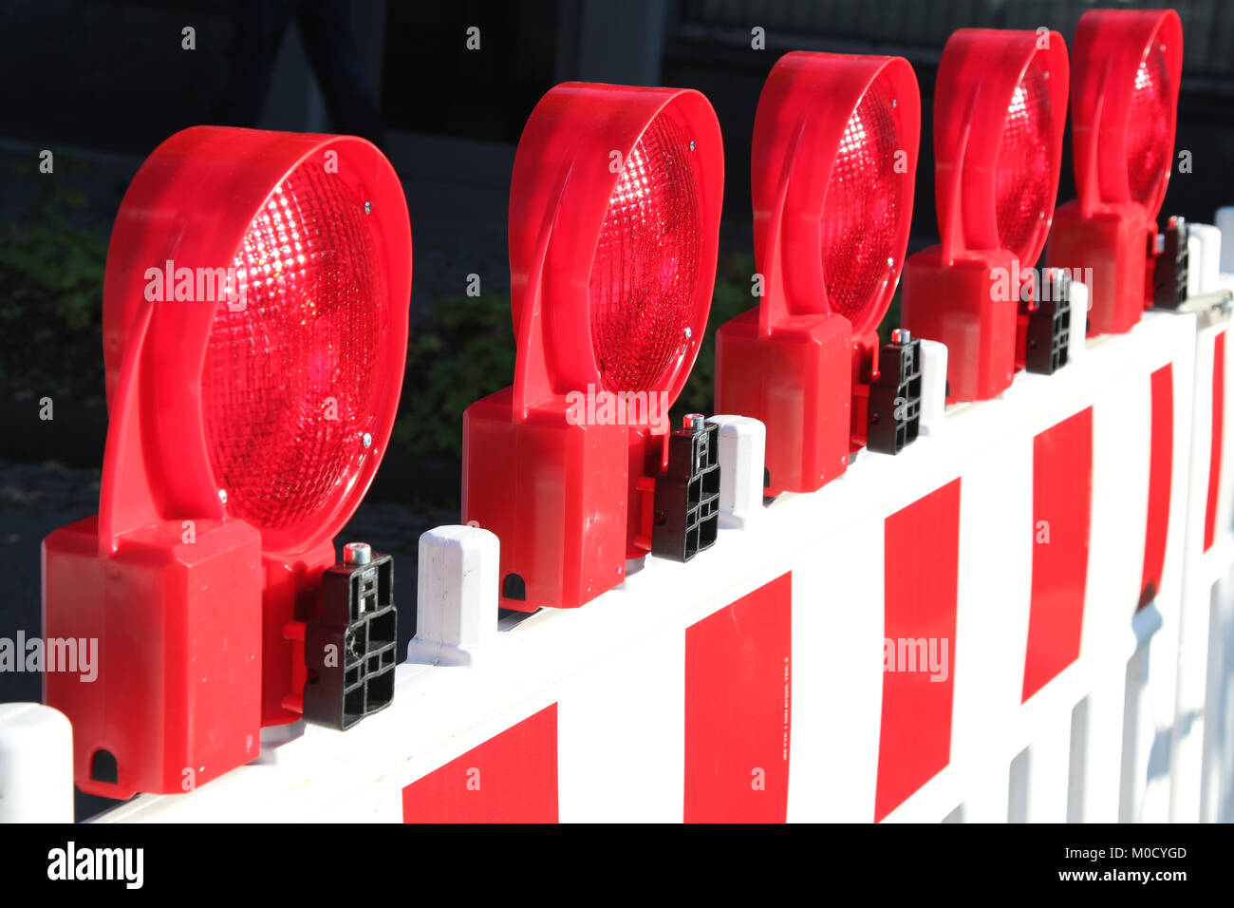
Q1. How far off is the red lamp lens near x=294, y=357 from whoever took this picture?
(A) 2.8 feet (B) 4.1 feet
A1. B

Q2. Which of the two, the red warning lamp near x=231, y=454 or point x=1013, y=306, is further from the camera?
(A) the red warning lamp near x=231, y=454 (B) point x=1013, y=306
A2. B

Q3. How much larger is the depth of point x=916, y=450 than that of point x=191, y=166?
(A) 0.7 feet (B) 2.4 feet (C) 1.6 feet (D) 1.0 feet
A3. C

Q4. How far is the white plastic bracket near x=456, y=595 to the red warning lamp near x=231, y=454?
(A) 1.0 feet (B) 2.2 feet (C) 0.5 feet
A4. C

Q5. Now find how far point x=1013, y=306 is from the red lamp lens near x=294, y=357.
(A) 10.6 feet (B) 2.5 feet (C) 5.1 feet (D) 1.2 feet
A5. B

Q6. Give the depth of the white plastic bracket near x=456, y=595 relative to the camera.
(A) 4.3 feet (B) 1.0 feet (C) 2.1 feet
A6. A

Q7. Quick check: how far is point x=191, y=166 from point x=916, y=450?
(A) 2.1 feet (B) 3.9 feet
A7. A

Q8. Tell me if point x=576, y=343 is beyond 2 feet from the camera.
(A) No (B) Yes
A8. B

